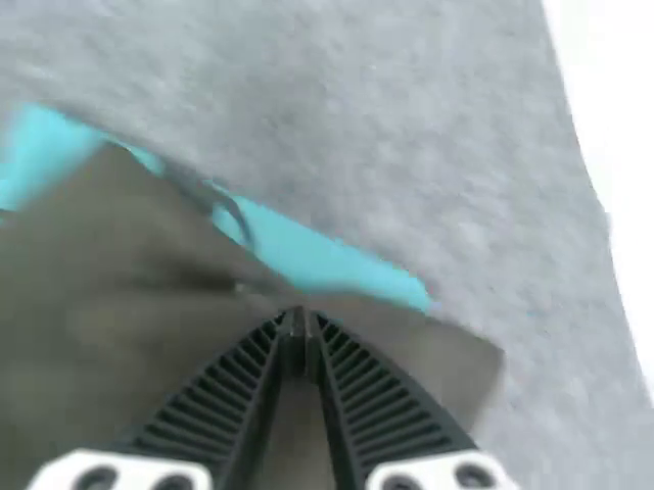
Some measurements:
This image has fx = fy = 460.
How far is the dark shirt near 113,327 from where the picture was taken? Reply in plain English.
Along the camera's viewing axis, the dark shirt near 113,327 is 126 millimeters out.
How far is the spot at pixel 462,52 from where the picture was taken? Reply in plain English.
Along the camera's viewing axis, the spot at pixel 462,52 is 255 millimeters out.
How far is the spot at pixel 483,97 from where the picture was taken? Reply in plain English.
Along the camera's viewing axis, the spot at pixel 483,97 is 257 millimeters out.
How far is the spot at pixel 273,353 from where the picture was taken? Reply in plain English.
Along the camera's viewing axis, the spot at pixel 273,353 is 112 millimeters out.
How far is the spot at pixel 206,227 from where the picture was taken? Reply in plain English.
Along the camera's viewing axis, the spot at pixel 206,227 is 135 millimeters out.
How far is the spot at pixel 426,235 from where the picture was taken? Reply in plain English.
Along the camera's viewing axis, the spot at pixel 426,235 is 218 millimeters out.
Measure how far the dark shirt near 113,327 and the spot at pixel 462,52 are from each other. Reply in plain English.
A straight line from the dark shirt near 113,327 to the spot at pixel 462,52 would be 224 millimeters long.
